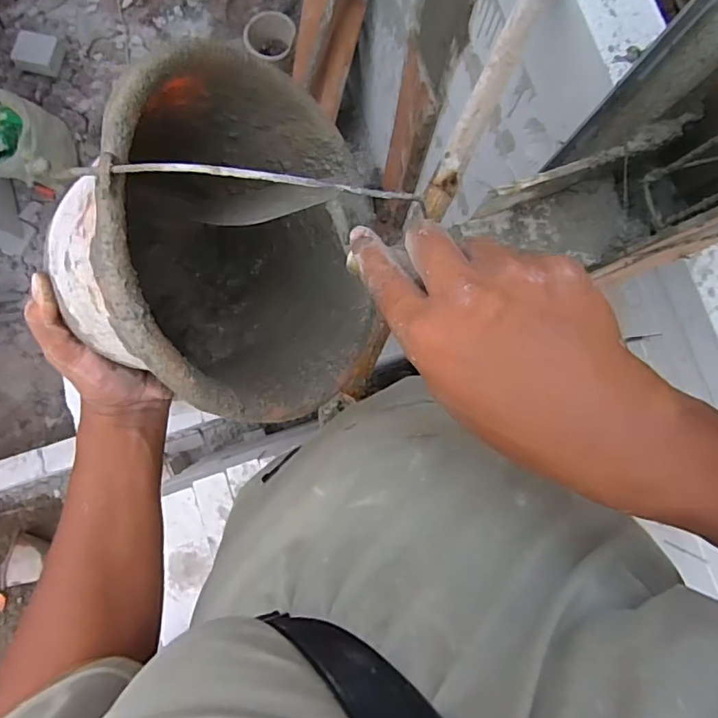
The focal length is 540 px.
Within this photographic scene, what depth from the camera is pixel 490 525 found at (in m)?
0.323

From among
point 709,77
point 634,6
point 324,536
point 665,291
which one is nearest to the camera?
point 324,536

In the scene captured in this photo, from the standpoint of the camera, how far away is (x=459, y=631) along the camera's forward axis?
0.839 feet

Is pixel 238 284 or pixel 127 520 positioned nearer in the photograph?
pixel 127 520

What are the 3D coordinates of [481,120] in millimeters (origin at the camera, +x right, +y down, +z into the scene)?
(158, -309, 664)

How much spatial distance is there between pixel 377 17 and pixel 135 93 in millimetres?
1639

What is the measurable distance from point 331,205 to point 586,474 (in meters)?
0.206

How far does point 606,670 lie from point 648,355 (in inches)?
47.60

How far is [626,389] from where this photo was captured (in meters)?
0.245

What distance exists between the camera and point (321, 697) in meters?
0.219

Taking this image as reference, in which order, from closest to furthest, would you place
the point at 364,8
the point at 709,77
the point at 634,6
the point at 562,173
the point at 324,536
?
1. the point at 324,536
2. the point at 709,77
3. the point at 562,173
4. the point at 634,6
5. the point at 364,8

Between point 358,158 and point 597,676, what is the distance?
2327mm

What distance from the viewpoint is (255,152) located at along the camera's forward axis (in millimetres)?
428

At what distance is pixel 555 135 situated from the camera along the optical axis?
85.6cm

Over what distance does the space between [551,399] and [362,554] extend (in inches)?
5.72

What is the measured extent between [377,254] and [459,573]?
0.573 feet

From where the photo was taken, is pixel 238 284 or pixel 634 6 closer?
pixel 238 284

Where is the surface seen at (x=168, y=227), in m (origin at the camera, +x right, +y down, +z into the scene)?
(-0.172, -0.120, 0.474)

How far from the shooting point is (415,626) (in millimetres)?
263

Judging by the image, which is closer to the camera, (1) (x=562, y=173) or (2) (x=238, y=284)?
(2) (x=238, y=284)

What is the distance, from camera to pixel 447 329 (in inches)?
9.98

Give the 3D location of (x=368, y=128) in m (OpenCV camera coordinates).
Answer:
(0.042, -1.023, 2.279)

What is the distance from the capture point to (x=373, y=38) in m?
1.725
